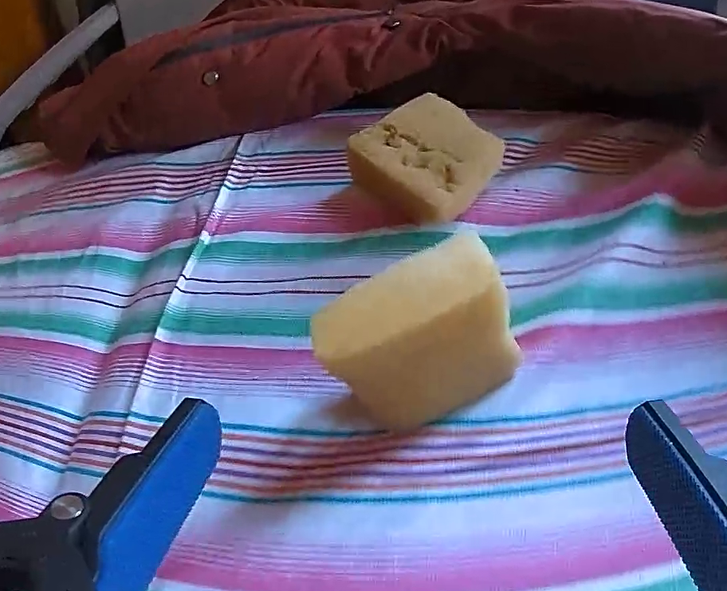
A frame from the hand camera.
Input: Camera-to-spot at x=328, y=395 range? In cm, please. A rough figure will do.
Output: 20 cm.
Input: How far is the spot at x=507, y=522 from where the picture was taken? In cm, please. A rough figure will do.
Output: 16 cm.
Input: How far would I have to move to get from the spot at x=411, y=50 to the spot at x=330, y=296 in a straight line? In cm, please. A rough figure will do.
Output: 16 cm.
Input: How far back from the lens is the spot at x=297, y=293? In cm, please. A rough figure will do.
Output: 24 cm.
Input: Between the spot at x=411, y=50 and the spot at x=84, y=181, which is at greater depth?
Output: The spot at x=84, y=181.
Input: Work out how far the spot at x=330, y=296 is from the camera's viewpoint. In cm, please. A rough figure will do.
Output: 23 cm.
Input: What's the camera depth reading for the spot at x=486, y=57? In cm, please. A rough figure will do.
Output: 27 cm.
